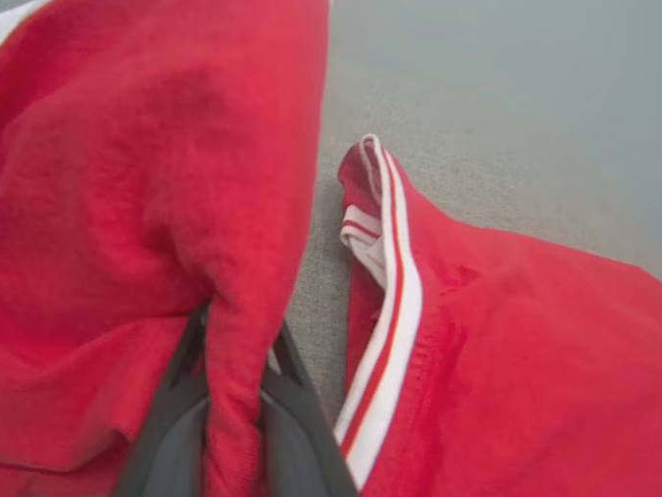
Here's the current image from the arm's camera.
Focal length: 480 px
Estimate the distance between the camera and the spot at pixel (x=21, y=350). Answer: 4 inches
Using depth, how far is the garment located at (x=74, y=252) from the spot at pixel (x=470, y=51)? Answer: 25 inches
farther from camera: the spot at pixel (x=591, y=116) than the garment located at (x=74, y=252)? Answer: yep
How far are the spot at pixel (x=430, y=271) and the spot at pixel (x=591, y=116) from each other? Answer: 24 inches
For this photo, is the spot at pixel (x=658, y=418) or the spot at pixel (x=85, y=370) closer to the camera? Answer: the spot at pixel (x=85, y=370)
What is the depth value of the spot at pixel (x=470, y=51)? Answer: 25 inches
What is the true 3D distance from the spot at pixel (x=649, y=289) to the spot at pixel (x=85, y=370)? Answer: 10 inches
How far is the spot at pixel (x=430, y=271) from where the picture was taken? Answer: 8 inches
